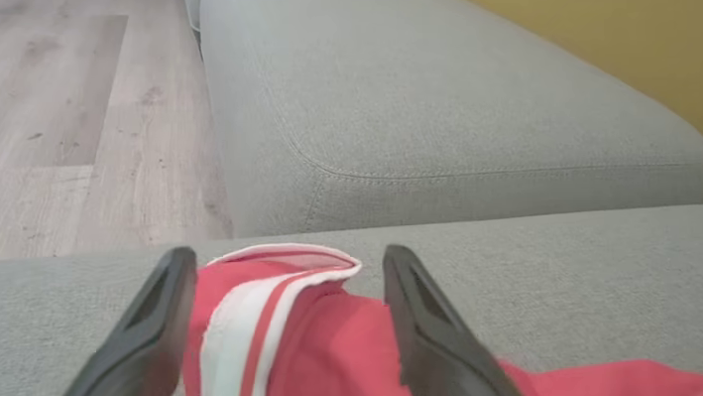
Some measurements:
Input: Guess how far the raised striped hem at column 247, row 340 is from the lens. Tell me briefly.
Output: The raised striped hem at column 247, row 340 sits 13.9 centimetres from the camera.
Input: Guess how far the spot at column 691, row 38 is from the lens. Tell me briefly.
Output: The spot at column 691, row 38 sits 70.9 centimetres from the camera.
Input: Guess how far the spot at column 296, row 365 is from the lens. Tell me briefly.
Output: The spot at column 296, row 365 sits 15.0 centimetres from the camera.
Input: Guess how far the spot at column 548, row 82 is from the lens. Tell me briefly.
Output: The spot at column 548, row 82 sits 64.2 centimetres from the camera.
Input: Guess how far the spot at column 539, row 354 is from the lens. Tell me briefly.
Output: The spot at column 539, row 354 sits 24.0 centimetres from the camera.
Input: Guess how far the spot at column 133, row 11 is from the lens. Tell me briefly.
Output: The spot at column 133, row 11 sits 196.7 centimetres from the camera.
